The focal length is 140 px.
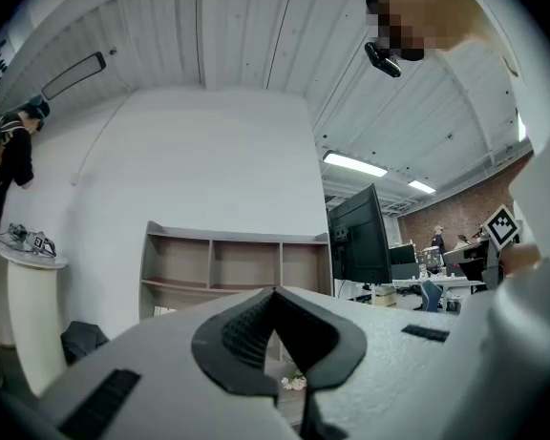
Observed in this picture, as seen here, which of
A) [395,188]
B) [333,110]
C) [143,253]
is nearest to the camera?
[143,253]

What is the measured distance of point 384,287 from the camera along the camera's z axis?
2.23 meters

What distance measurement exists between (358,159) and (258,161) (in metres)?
1.61

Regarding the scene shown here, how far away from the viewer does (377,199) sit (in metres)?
0.90

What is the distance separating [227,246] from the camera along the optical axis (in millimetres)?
706

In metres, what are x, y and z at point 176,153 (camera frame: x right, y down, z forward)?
(-0.642, -0.435, 0.771)

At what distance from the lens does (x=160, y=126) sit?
2.618 ft

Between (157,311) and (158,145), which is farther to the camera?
(158,145)

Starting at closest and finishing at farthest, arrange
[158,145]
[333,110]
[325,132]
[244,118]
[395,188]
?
[158,145] → [244,118] → [333,110] → [325,132] → [395,188]

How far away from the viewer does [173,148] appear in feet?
2.54

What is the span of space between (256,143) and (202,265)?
0.85m

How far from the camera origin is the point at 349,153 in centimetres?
224.5

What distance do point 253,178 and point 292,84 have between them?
1.32 meters

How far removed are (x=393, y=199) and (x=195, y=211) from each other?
189.27 inches

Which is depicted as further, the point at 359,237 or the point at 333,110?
the point at 333,110

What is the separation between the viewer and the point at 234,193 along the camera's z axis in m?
0.79

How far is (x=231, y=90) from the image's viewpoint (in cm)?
108.1

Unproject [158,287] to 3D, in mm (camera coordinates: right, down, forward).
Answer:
(-572, 339, 552)

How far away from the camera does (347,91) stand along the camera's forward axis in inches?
47.95

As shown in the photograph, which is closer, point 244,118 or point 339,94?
point 244,118

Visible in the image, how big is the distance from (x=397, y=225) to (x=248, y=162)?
576.3 cm

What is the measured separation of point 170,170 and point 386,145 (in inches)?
116.97

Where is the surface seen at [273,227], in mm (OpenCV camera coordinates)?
(-8, 42, 792)
